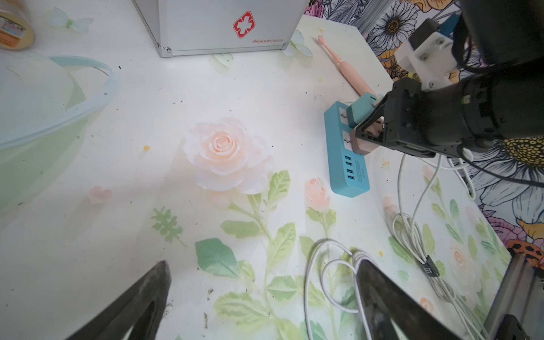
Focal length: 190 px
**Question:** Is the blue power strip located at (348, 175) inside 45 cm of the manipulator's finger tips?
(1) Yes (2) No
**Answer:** 1

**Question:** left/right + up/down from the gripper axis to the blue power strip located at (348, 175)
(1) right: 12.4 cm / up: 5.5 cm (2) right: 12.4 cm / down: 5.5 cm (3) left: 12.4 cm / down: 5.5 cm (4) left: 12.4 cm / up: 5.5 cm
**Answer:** 2

